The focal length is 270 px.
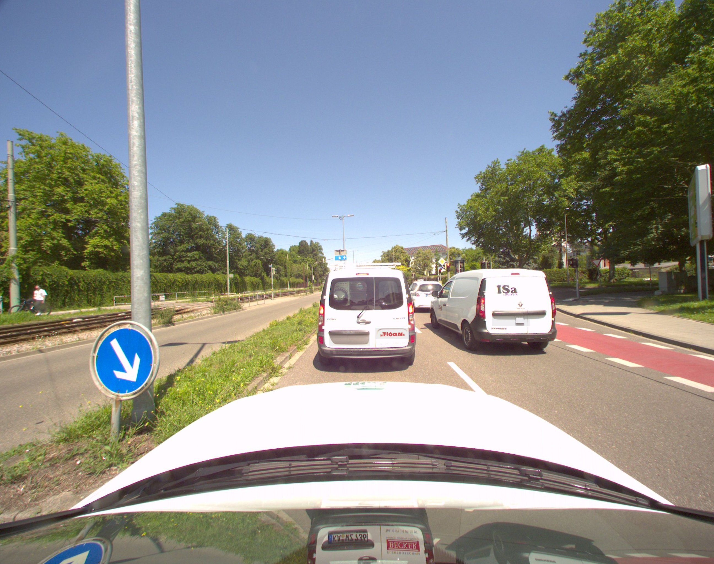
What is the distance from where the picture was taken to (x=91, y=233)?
83.3ft

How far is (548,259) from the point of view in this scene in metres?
67.9

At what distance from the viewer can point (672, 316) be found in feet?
29.8

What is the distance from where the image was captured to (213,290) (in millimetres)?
38376

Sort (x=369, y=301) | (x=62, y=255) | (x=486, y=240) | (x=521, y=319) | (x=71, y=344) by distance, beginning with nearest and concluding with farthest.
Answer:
(x=369, y=301) < (x=521, y=319) < (x=71, y=344) < (x=62, y=255) < (x=486, y=240)

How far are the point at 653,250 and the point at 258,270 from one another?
184ft

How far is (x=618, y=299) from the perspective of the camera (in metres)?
16.2

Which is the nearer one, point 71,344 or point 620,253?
point 71,344

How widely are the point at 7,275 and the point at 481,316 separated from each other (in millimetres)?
26074

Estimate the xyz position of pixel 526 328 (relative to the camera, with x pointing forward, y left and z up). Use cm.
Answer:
(536, -330, -94)

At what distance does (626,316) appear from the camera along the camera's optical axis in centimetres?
953

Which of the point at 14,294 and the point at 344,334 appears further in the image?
the point at 14,294

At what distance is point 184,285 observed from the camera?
3247cm

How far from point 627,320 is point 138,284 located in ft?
113

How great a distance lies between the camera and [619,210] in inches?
629

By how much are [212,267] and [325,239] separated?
30425mm

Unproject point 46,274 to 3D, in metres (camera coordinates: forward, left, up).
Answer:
(18.20, 21.51, 0.37)

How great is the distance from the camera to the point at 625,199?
18717 millimetres

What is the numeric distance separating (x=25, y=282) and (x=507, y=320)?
2686 centimetres

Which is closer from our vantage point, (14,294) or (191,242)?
(14,294)

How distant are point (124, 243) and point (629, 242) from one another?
38.3 meters

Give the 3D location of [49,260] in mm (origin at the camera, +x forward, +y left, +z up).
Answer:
(21236, 24853, 1601)

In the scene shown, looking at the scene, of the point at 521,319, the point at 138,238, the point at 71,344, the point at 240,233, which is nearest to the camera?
the point at 521,319
